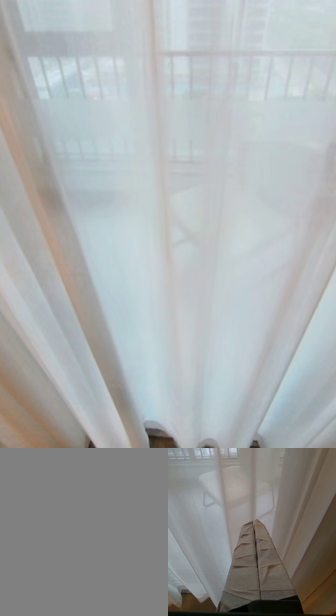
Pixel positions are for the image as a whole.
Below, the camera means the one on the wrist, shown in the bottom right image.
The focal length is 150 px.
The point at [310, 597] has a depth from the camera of 68.8 centimetres.
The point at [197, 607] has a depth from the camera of 104.2 centimetres.
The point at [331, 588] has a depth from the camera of 55.4 centimetres.
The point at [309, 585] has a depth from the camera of 64.8 centimetres.
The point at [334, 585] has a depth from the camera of 53.5 centimetres.
